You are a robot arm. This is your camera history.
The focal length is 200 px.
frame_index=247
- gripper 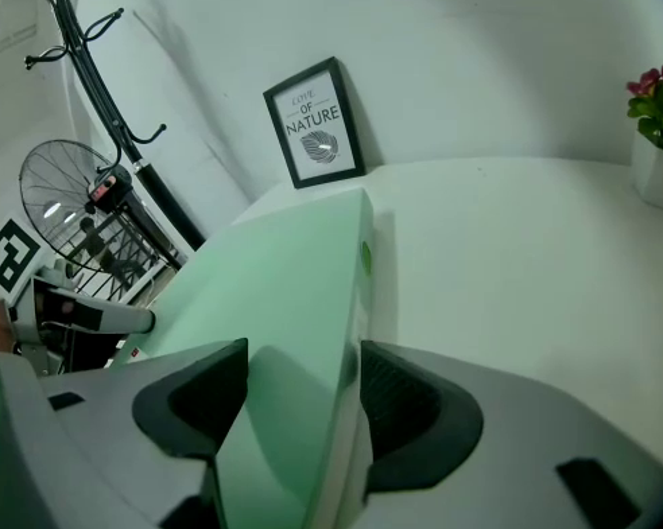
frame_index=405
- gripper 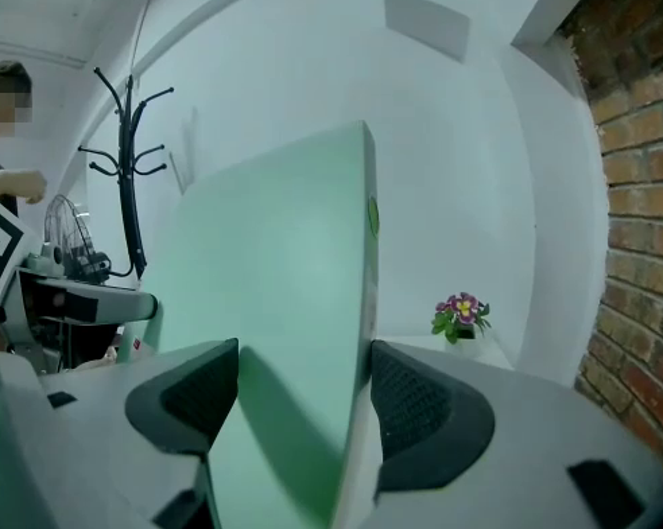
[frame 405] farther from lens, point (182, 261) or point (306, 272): point (182, 261)
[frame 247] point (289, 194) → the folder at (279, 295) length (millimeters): 325
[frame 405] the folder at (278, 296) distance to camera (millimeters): 102
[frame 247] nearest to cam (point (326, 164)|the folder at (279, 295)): folder at (279, 295)
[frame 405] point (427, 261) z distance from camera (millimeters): 505
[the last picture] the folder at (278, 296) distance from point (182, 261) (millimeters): 85
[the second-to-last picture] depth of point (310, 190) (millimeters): 373
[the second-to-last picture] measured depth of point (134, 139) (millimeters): 298
